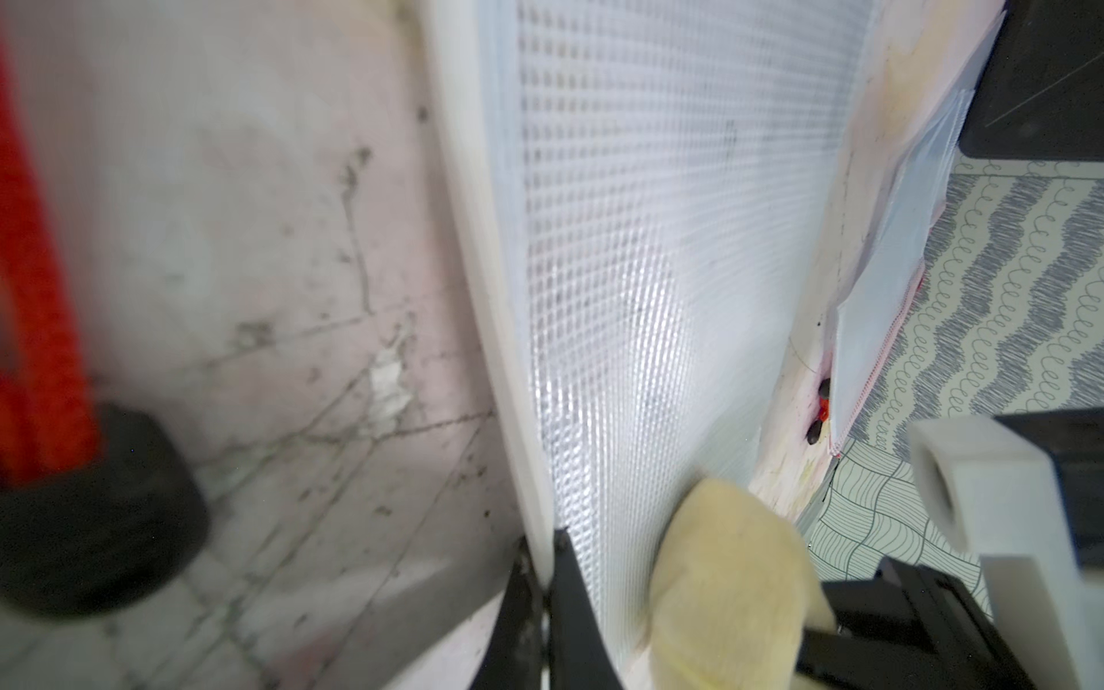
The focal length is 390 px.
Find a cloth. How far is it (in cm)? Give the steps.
Pixel: (723, 573)
Endpoints: (648, 584), (820, 584)
Apparent span = 820 - 648 = 172 px
Physical span ≈ 6.1 cm
Distance from the camera = focal length × physical span / apparent span = 390 × 6.1 / 172 = 13.8 cm
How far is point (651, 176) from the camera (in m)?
0.075
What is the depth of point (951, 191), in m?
0.471
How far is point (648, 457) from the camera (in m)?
0.117
